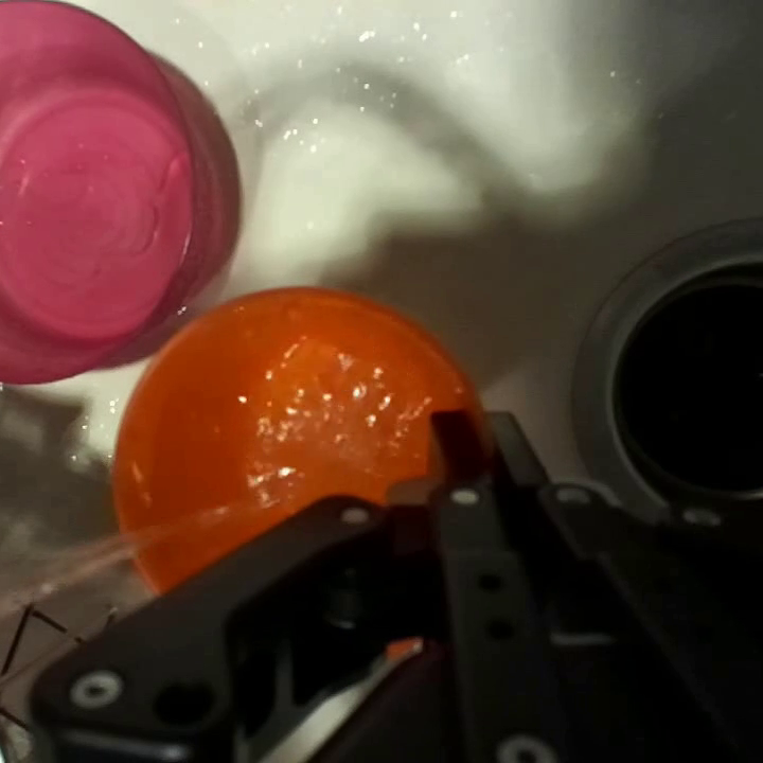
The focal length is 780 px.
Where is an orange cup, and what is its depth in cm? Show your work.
Position in the image: (286, 398)
Opposite edges: (112, 480), (441, 348)
Size in the image = √((441 − 112)² + (480 − 348)²) = 354 px
Real size ≈ 8.3 cm
Distance = focal length × real size ÷ size in the image = 780 × 8.3 ÷ 354 = 18.3 cm
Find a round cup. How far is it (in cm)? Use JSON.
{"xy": [47, 192], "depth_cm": 29.2}
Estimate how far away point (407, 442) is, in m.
0.197
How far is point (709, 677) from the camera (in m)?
0.079
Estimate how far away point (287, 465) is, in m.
0.206
